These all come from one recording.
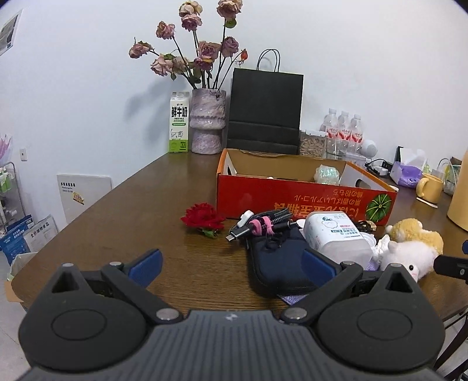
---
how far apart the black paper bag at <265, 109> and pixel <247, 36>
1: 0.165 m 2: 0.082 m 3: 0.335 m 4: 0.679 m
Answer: 3
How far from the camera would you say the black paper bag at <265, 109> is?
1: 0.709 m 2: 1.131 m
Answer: 1
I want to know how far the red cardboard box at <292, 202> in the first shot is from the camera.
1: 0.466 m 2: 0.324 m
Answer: 2
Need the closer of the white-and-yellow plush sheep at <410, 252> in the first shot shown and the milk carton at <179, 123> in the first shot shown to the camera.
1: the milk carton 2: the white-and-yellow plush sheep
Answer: 2
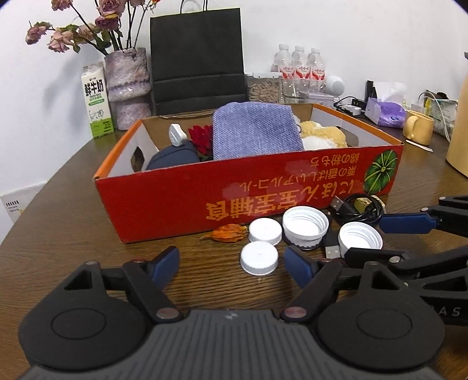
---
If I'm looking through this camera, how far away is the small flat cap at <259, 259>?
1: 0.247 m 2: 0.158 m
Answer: 2
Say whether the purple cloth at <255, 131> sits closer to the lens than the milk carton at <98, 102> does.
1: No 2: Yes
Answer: 2
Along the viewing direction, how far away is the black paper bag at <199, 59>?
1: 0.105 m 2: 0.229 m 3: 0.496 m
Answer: 3
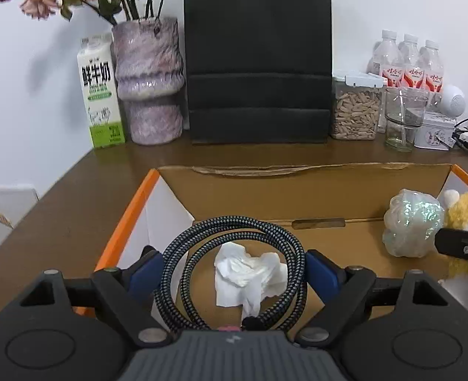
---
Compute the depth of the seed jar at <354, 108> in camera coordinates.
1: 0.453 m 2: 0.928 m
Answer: 1
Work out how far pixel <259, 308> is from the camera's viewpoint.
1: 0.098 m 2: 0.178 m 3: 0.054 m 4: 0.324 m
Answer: 2
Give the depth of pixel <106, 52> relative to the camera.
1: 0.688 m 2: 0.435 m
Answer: 2
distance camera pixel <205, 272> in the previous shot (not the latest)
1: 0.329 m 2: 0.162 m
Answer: 2
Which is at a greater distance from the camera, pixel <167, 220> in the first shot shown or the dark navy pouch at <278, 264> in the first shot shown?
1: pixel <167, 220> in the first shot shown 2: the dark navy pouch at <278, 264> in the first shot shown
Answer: 1
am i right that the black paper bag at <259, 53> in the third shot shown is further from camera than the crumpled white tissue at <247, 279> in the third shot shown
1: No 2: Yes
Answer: 2
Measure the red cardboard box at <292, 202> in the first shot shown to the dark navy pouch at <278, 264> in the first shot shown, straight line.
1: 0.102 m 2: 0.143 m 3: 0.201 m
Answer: 2
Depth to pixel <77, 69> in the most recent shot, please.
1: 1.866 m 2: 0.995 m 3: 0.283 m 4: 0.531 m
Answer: 4
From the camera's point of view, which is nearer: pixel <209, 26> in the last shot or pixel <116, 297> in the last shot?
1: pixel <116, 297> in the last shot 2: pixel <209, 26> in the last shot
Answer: 1
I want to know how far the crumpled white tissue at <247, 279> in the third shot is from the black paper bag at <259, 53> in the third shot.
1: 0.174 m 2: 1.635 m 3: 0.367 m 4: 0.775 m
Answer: 3
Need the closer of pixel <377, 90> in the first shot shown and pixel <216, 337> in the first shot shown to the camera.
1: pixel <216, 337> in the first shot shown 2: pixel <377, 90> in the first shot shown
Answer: 1
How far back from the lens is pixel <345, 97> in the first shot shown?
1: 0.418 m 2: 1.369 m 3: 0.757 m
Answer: 3
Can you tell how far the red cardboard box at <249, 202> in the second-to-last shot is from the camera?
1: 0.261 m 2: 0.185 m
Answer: 2
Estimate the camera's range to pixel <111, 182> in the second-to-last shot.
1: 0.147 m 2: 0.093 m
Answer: 1
